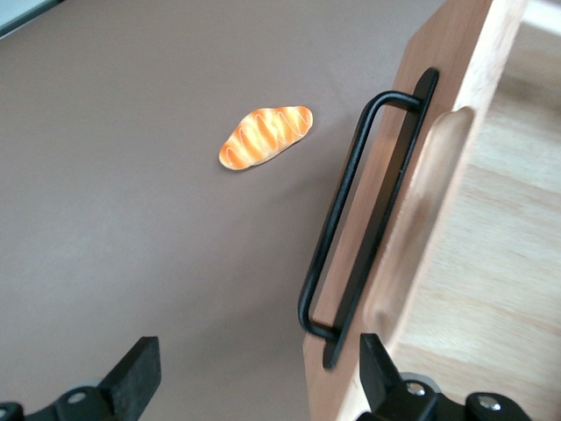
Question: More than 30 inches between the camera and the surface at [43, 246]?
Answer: no

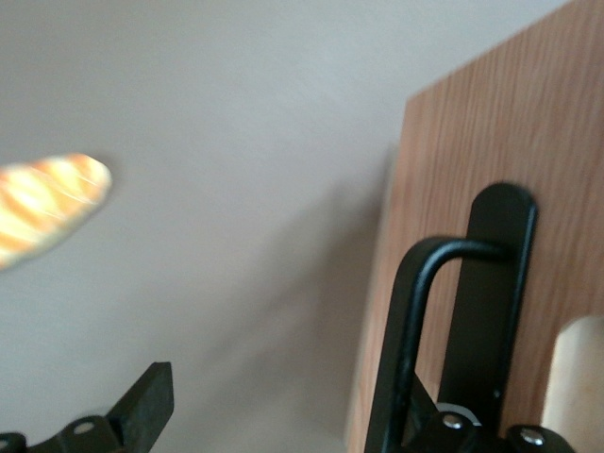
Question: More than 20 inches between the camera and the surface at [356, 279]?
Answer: no

